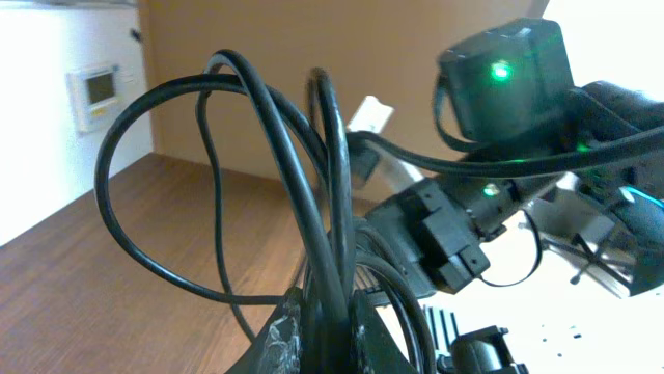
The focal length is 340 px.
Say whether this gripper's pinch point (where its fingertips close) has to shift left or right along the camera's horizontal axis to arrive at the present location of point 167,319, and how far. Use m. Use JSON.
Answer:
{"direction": "left", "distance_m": 0.252}

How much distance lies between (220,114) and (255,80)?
85.8 cm

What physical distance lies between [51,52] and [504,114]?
0.75m

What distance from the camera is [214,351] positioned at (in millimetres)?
480

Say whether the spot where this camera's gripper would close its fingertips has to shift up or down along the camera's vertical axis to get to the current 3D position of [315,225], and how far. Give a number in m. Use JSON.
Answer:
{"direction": "up", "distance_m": 0.025}

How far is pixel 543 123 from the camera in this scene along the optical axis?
0.718ft

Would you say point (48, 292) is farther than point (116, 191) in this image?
No

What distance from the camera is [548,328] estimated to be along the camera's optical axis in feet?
1.16

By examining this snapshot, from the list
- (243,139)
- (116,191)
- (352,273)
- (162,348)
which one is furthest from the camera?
(243,139)

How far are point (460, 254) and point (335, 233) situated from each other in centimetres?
13.1

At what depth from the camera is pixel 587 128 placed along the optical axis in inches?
8.39

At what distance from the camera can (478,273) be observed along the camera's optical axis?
7.65 inches

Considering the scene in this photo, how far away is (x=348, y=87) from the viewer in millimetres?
798

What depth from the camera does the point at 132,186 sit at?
0.79 m

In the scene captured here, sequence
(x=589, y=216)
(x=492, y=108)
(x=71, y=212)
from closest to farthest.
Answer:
(x=492, y=108)
(x=71, y=212)
(x=589, y=216)

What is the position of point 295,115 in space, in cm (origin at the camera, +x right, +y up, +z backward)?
(-1.1, 2.0, -9.6)

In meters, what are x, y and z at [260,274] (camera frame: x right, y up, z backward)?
(-0.133, -0.162, -0.626)

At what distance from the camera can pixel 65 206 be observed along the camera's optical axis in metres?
0.69

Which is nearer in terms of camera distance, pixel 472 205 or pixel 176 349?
pixel 472 205

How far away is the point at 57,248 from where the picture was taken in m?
0.59

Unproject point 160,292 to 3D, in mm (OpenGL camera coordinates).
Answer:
(-284, -173, -552)

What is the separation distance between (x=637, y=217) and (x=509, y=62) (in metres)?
2.38

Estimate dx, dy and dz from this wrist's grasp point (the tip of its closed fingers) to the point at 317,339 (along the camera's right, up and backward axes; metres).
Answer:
(-0.003, -0.002, 0.015)

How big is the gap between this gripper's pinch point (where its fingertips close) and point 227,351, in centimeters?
46.4

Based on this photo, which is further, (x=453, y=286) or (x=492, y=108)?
(x=492, y=108)

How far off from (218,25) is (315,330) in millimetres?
848

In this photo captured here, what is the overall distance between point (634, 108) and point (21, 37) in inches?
31.21
